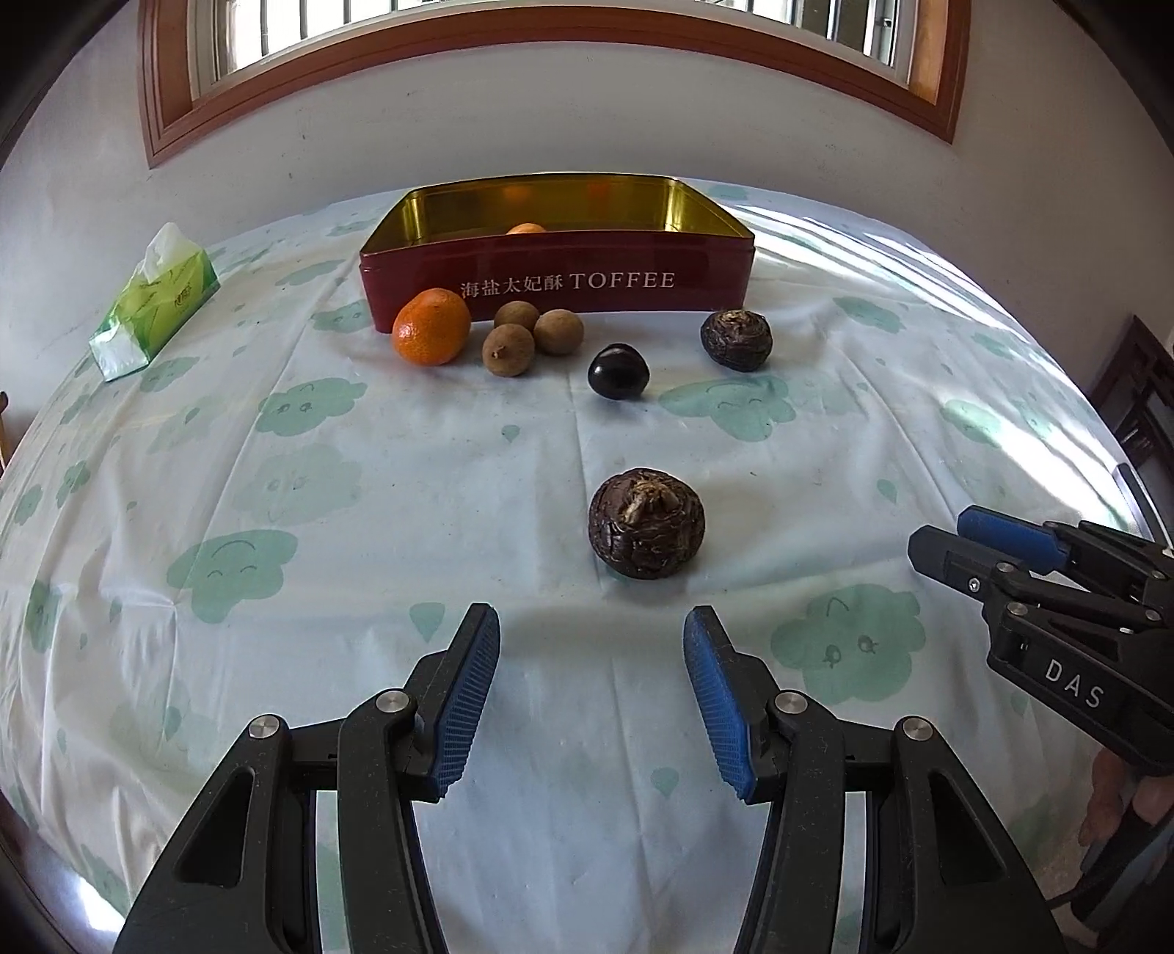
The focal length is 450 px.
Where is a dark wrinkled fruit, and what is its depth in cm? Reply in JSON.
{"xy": [646, 518], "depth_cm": 13.2}
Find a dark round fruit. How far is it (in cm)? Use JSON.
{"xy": [617, 372], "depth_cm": 18.5}
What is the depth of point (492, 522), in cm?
15.6
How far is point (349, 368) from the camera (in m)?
0.21
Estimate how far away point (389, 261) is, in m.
0.20
